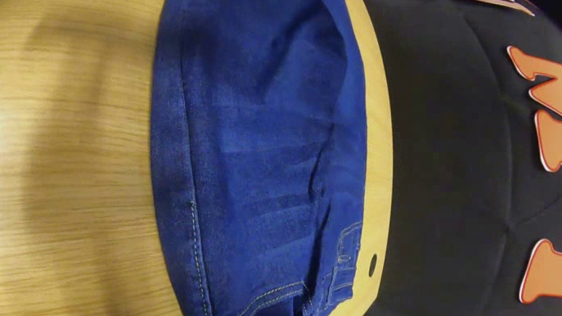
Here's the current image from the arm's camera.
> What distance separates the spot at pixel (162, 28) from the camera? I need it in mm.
around 113 mm
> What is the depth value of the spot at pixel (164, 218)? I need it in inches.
around 4.3 in
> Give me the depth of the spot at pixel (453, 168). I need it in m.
around 0.504 m
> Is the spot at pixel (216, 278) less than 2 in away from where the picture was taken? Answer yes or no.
no
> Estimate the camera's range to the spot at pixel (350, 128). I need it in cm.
around 29.3 cm
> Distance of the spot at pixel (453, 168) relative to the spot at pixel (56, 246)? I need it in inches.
around 25.5 in
